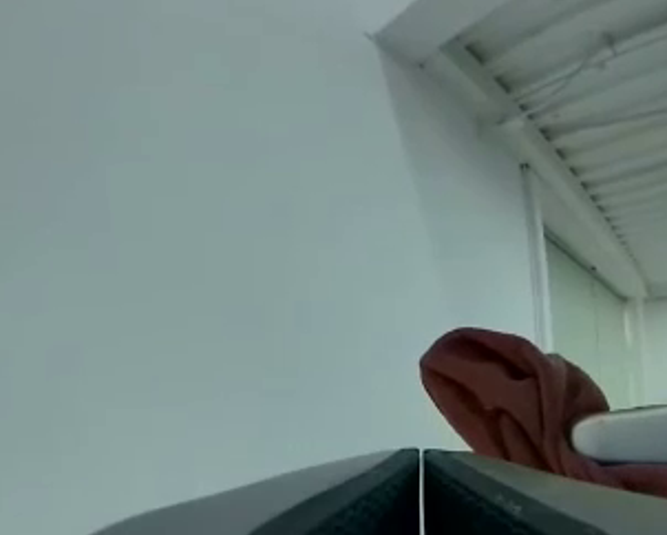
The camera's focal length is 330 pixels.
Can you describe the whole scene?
The camera looks past a gripper's dark-tipped fingers at the bottom of the view toward a large, plain pale wall. A crumpled reddish-brown cloth is at the lower right, next to a smooth white object with a rounded end. Behind them, on the right, are a window-like panel and a white ribbed ceiling.
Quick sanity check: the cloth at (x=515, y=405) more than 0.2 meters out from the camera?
No.
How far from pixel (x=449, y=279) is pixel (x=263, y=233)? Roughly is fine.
It's about 0.61 meters.
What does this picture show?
A bunched reddish-brown cloth sits beside a rounded white object, just beyond the gripper's fingers, with a pale wall behind.
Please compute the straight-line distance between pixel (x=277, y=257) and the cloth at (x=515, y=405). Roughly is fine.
0.62 meters
